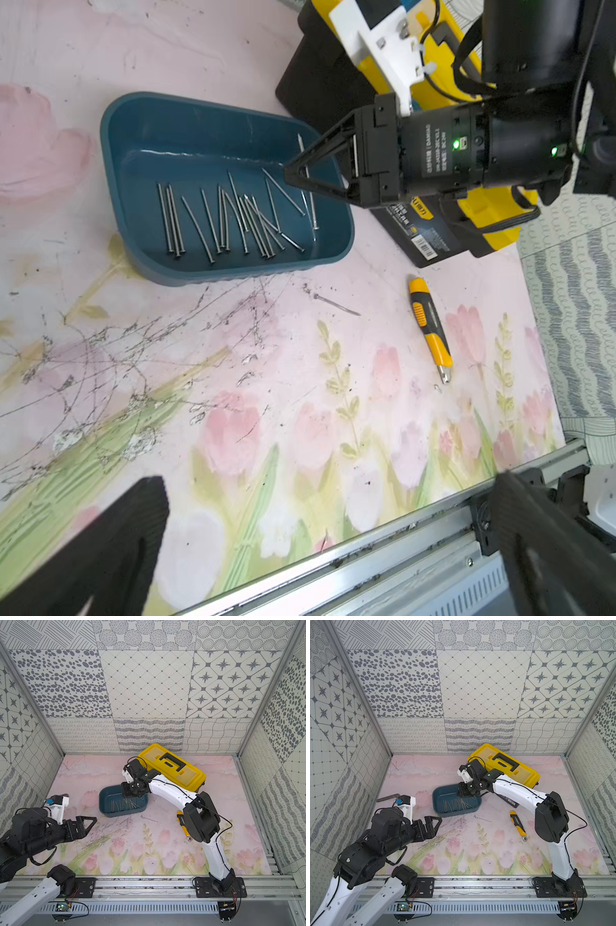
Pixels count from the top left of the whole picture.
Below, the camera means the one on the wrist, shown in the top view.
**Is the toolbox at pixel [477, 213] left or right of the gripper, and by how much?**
right: 18.5 cm

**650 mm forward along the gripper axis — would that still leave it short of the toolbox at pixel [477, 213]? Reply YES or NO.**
NO

